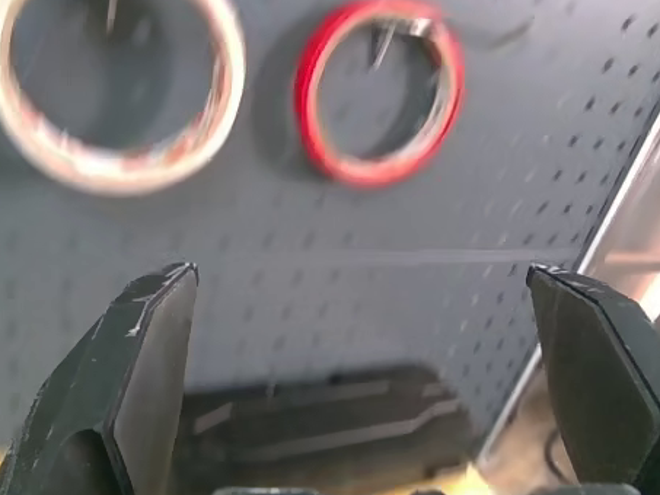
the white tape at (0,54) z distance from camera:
0.18 m
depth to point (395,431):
0.35 m
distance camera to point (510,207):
0.38 m
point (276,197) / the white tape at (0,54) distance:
0.15 m
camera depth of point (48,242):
0.26 m
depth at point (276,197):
0.30 m
